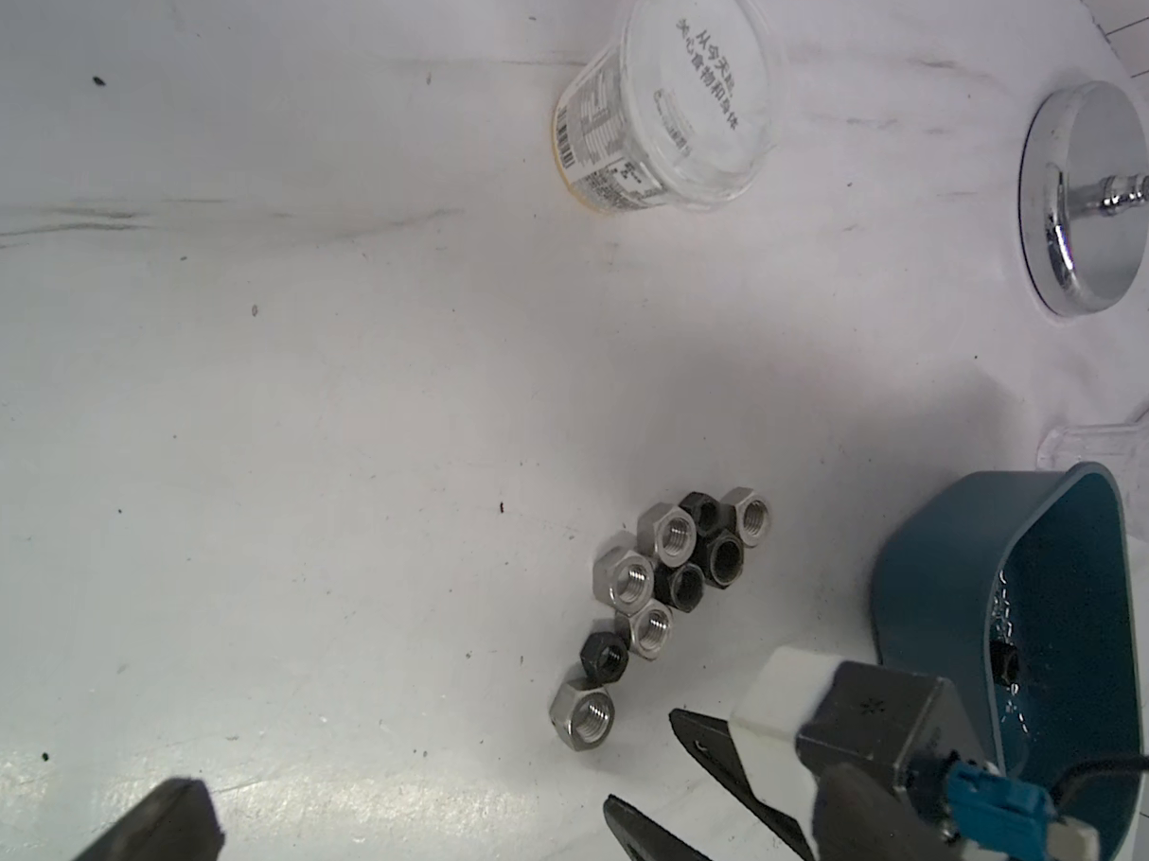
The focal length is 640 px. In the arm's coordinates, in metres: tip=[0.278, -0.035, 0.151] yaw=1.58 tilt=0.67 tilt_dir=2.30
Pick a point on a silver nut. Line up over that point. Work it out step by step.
Silver nut: pixel (580, 706)
Where the gripper would land: (288, 584)
Error right in the picture ≈ 0.114 m
Error up in the picture ≈ -0.062 m
Picture right, in the arm's axes = (cos(yaw), sin(yaw)) = (cos(1.58), sin(1.58)) = (-0.009, 1.000)
Picture up, in the arm's axes = (-sin(yaw), cos(yaw)) = (-1.000, -0.009)
Move = error right * picture right + error up * picture up = 0.114 * (-0.009, 1.000) + (-0.062) * (-1.000, -0.009) = (0.061, 0.115) m
Target = tip + move = (0.278, -0.035) + (0.061, 0.115) = (0.339, 0.080) m
Length of the move = sqrt(0.061^2 + 0.115^2) = 0.130 m
Already lined up (within 0.02 m)? 0.130 >= 0.02, so no
